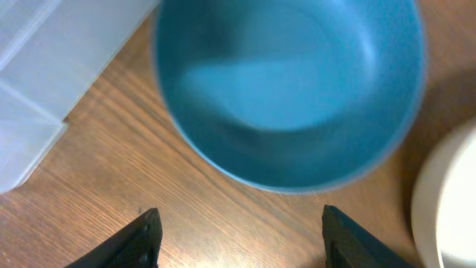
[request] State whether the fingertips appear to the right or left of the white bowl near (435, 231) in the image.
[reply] left
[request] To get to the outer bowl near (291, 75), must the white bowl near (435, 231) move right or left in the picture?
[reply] left
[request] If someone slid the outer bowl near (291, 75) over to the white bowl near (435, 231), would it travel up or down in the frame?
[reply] down
